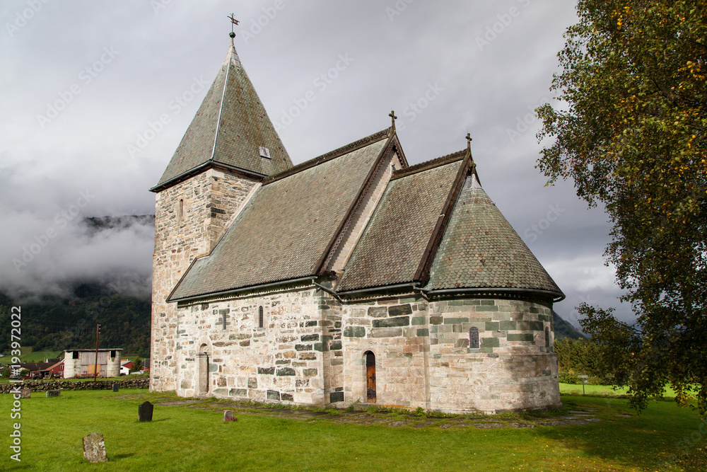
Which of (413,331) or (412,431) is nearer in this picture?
(412,431)

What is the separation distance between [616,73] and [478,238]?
678 centimetres

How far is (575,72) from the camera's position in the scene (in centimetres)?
1304

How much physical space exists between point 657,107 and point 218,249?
750 inches

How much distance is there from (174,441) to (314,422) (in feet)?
12.5

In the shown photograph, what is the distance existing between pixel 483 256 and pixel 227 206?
14.7 meters

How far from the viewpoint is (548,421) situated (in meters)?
12.8

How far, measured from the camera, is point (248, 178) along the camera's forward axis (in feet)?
84.6

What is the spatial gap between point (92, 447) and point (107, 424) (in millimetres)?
5291

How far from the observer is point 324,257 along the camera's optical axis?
16266mm

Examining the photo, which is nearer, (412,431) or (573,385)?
(412,431)

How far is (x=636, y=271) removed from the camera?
9.45 meters

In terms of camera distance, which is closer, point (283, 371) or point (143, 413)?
point (143, 413)

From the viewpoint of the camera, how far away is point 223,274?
2055 centimetres

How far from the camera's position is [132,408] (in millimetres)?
17750

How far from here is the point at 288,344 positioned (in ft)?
55.0

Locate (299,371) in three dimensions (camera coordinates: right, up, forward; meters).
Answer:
(-1.84, -4.60, 16.22)

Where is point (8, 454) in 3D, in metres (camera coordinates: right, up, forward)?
(-6.83, -4.32, 9.41)

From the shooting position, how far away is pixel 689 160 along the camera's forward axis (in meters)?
7.82

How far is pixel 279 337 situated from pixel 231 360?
10.5 ft

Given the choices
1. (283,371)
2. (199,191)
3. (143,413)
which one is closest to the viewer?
(143,413)

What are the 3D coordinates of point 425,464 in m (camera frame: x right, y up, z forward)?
(1.33, -4.20, 8.76)

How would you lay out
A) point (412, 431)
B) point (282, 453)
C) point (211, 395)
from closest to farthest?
point (282, 453) → point (412, 431) → point (211, 395)
